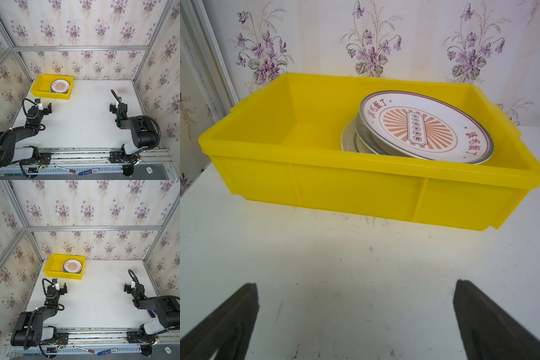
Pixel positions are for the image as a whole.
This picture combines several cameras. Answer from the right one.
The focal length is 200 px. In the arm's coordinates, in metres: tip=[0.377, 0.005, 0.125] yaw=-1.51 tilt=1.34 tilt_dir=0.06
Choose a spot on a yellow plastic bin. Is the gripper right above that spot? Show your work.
Yellow plastic bin: at (354, 193)
Going straight down, the gripper lands at: (359, 357)
Error right in the picture ≈ -0.003 m
Error up in the picture ≈ 0.130 m
Picture right, in the arm's axes = (cos(yaw), sin(yaw)) = (cos(-1.51), sin(-1.51)) = (0.061, -0.998)
Picture up, in the arm's axes = (-sin(yaw), cos(yaw)) = (0.998, 0.061)
Move = error right × picture right + error up × picture up = -0.003 × (0.061, -0.998) + 0.130 × (0.998, 0.061) = (0.130, 0.011) m
Goal = tip + move = (0.377, 0.005) + (0.130, 0.011) = (0.507, 0.016) m
Length of the move = √(0.130² + 0.011²) = 0.130 m
Lined up (within 0.02 m)? 0.130 ≥ 0.02, so no
